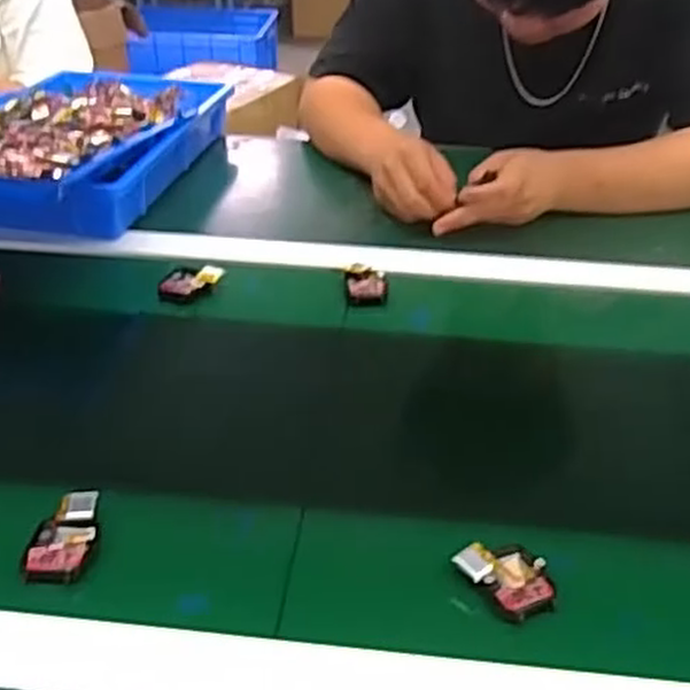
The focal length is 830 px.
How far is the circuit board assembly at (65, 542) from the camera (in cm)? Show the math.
Edge pixels: (91, 490), (42, 582)
Real size ≈ 6.2 cm
Size in the image = √((91 - 42)² + (582 - 490)²) = 104 px
Distance = focal length × real size / size in the image = 830 × 6.2 / 104 = 49.5 cm
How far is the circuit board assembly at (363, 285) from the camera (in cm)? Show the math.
Edge pixels: (343, 285), (388, 285)
Real size ≈ 4.1 cm
Size in the image = 388 - 343 = 45 px
Distance = focal length × real size / size in the image = 830 × 4.1 / 45 = 75.6 cm
